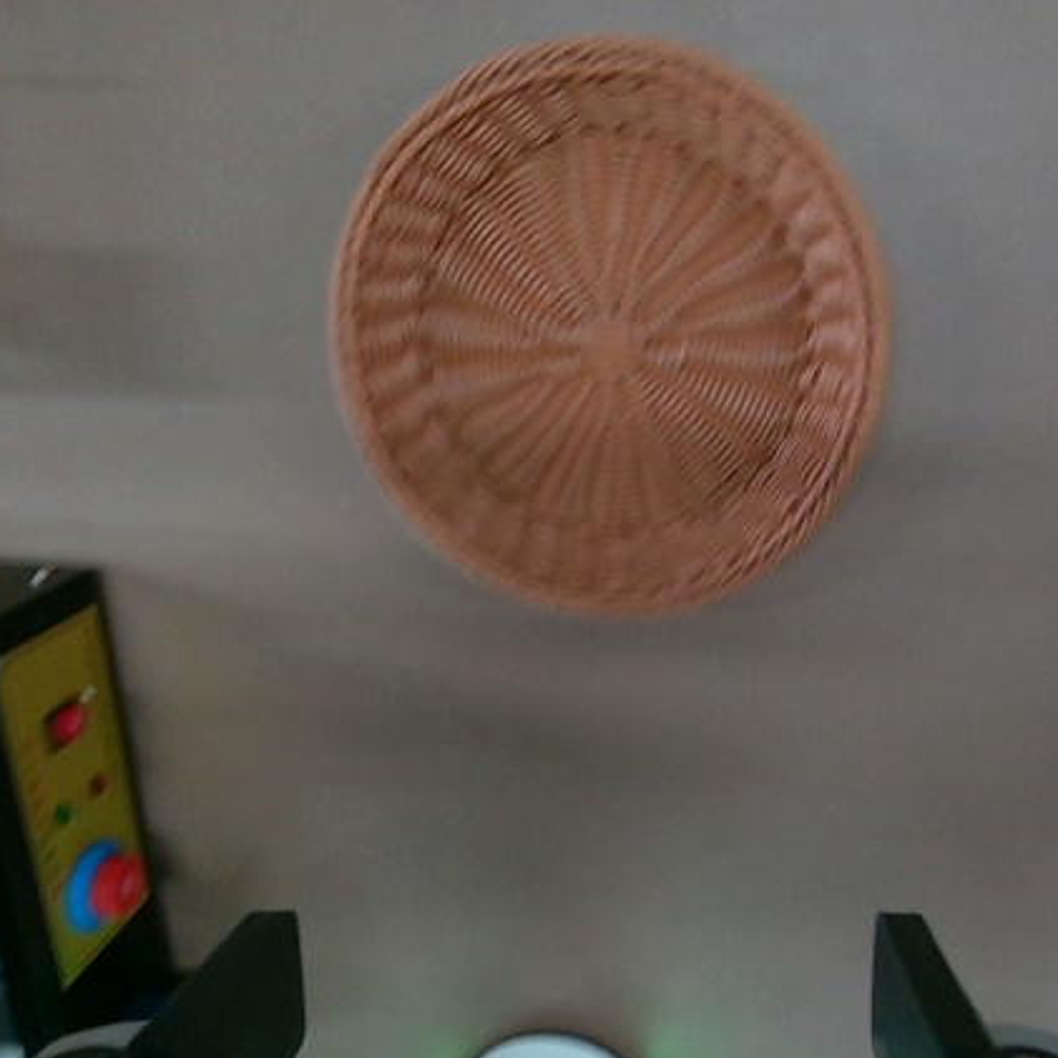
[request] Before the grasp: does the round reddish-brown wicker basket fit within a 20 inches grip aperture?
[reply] Yes.
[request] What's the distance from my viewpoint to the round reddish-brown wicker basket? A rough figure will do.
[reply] 21 inches.
